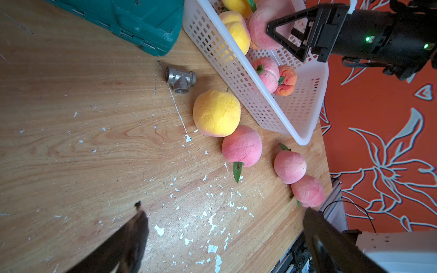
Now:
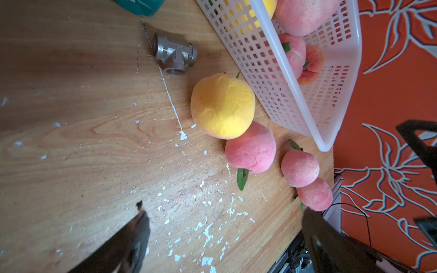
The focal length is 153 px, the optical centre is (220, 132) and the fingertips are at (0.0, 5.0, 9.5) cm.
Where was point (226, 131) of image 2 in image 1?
[219, 129]
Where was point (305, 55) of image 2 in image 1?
[278, 73]
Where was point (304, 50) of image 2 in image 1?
[277, 69]
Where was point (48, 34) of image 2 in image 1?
[101, 72]
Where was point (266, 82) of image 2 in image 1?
[249, 94]
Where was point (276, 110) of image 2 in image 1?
[262, 116]
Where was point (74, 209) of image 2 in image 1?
[112, 190]
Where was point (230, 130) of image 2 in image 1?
[222, 128]
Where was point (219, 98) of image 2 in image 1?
[213, 105]
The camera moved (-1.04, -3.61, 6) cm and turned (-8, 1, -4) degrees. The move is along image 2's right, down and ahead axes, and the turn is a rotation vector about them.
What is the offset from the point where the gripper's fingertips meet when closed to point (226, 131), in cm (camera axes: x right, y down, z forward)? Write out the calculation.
In image 1: (219, 129)
Lens distortion: small
Without the rotation = (219, 129) rotated by (8, -1, 4) degrees = (217, 107)
Parallax in y = 107 - 131 = -24 px
Pixels from centre = 107 - 132 = -25 px
Depth = (focal length · move down - pixels from centre · move ahead) / parallax = (153 · (-3.61) - (-25) · 6) / (-24) = (-552.33 - (-150)) / (-24) = -402.33 / (-24) = 16.8 cm
Right of the camera = (x - centre x) · depth / focal length = (226 - 220) · 16.8 / 153 = 0.7 cm
Down from the camera = (y - centre y) · depth / focal length = (131 - 132) · 16.8 / 153 = -0.1 cm
From the fingertips = (right, down, depth) - fingertips = (0.7, -0.1, 16.8) - (0.0, 5.0, 9.5) = (0.7, -5.1, 7.3) cm
Between the fingers? no
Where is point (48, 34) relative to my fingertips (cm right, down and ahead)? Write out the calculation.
In image 1: (101, 72)
Lens distortion: small
Without the rotation = (101, 72) rotated by (8, -1, 4) degrees = (93, 35)
Parallax in x = 93 - 48 = 45 px
Pixels from centre = 93 - 220 = -127 px
Depth = (focal length · move right - pixels from centre · move ahead) / parallax = (153 · (-1.04) - (-127) · 6) / 45 = (-159.12 - (-762)) / 45 = 602.88 / 45 = 13.4 cm
Right of the camera ≈ -15.2 cm
Down from the camera ≈ -8.0 cm
From the fingertips = (right, down, depth) - fingertips = (-15.2, -8.0, 13.4) - (0.0, 5.0, 9.5) = (-15.2, -13.0, 3.9) cm
Between the fingers? no
